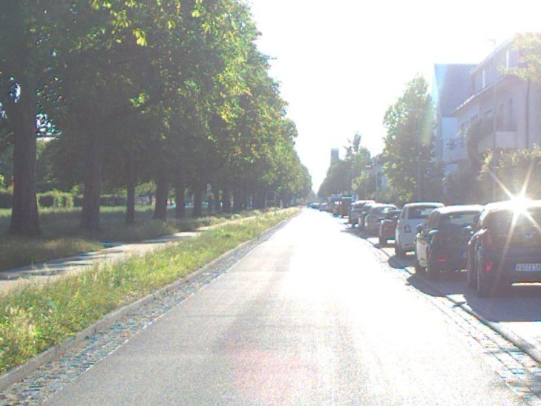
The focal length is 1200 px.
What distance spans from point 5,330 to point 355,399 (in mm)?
4661

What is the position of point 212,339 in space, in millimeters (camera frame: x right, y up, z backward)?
(-619, -1402, -12976)

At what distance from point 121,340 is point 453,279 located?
10.9m

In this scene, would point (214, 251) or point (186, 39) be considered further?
point (186, 39)

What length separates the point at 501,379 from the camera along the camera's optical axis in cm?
1020

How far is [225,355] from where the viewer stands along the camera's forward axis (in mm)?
11553

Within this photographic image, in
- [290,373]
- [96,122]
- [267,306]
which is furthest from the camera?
[96,122]

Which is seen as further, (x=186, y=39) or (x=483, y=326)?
(x=186, y=39)

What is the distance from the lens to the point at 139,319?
15.3 m

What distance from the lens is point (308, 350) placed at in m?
11.9

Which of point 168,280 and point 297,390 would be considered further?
point 168,280

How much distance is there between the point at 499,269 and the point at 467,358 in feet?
24.8

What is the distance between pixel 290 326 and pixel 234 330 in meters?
0.76

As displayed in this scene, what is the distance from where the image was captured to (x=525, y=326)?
13974 millimetres

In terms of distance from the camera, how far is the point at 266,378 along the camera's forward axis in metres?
10.3

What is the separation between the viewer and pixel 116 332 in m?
13.9

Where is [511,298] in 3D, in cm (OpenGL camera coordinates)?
(366, -138, -1797)

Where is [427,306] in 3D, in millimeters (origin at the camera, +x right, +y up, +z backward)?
(2251, -1414, -17156)

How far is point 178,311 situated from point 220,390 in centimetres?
723

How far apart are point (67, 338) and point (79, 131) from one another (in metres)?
38.9

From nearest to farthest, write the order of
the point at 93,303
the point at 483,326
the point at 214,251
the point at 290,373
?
the point at 290,373 < the point at 483,326 < the point at 93,303 < the point at 214,251

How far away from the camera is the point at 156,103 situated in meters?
44.9

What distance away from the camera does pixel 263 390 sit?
31.3 ft
